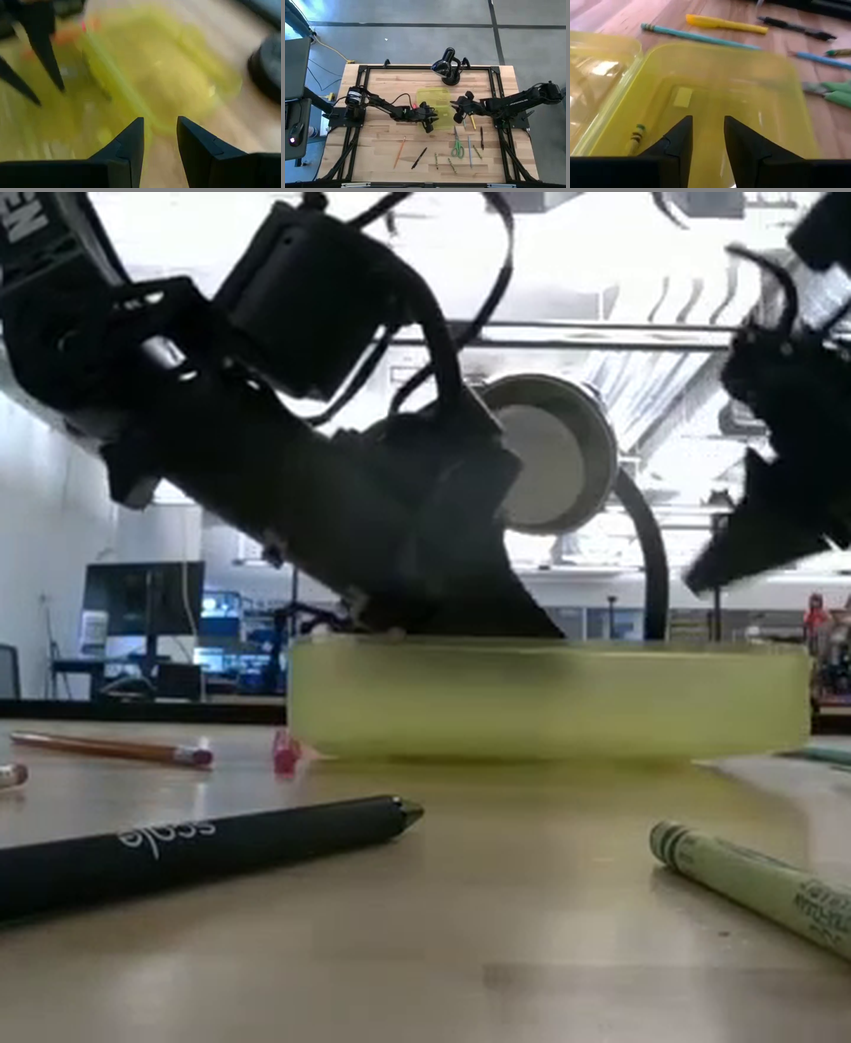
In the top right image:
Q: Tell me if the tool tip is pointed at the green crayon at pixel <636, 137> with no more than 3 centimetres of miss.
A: nope
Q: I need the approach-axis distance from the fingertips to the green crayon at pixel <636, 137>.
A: 2.5 centimetres
